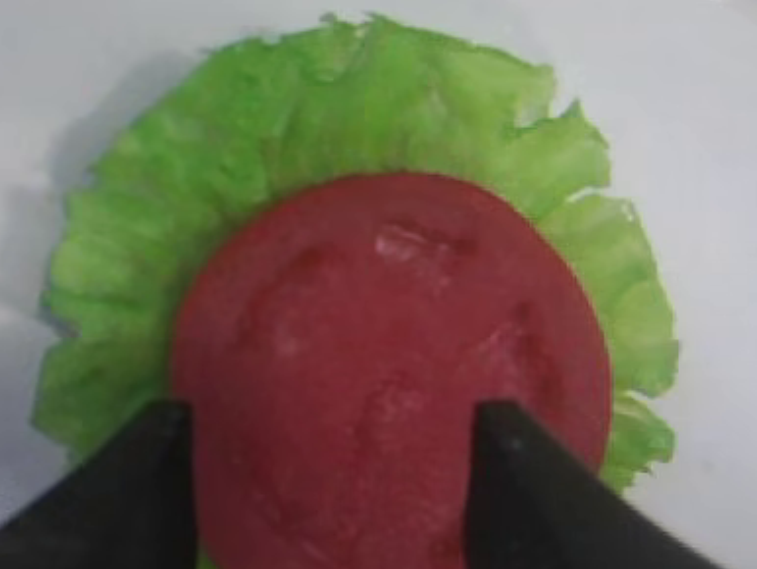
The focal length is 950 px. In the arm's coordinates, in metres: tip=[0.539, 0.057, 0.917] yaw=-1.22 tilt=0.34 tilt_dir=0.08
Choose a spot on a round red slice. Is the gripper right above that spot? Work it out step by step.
Round red slice: at (383, 305)
Spot straight below the gripper: (317, 427)
Offset right in the picture: about 0.010 m
Offset up in the picture: about 0.020 m
Picture right, in the arm's axes = (cos(yaw), sin(yaw)) = (cos(-1.22), sin(-1.22)) = (0.344, -0.939)
Picture up, in the arm's axes = (-sin(yaw), cos(yaw)) = (0.939, 0.344)
Move = offset right * picture right + offset up * picture up = 0.010 * (0.344, -0.939) + 0.020 * (0.939, 0.344) = (0.022, -0.003) m
New position = tip + move = (0.539, 0.057) + (0.022, -0.003) = (0.561, 0.054) m
Distance to move = sqrt(0.022^2 + (-0.003)^2) = 0.022 m
Lined up (within 0.02 m)? 0.022 >= 0.02, so no
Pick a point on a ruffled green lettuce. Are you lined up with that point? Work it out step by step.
Ruffled green lettuce: at (287, 114)
Spot straight below the gripper: (317, 427)
Offset right in the picture: about -0.005 m
Offset up in the picture: about 0.052 m
Picture right, in the arm's axes = (cos(yaw), sin(yaw)) = (cos(-1.22), sin(-1.22)) = (0.344, -0.939)
Picture up, in the arm's axes = (-sin(yaw), cos(yaw)) = (0.939, 0.344)
Move = offset right * picture right + offset up * picture up = -0.005 * (0.344, -0.939) + 0.052 * (0.939, 0.344) = (0.047, 0.023) m
New position = tip + move = (0.539, 0.057) + (0.047, 0.023) = (0.586, 0.080) m
Distance to move = sqrt(0.047^2 + 0.023^2) = 0.052 m
Lined up (within 0.02 m)? 0.052 >= 0.02, so no
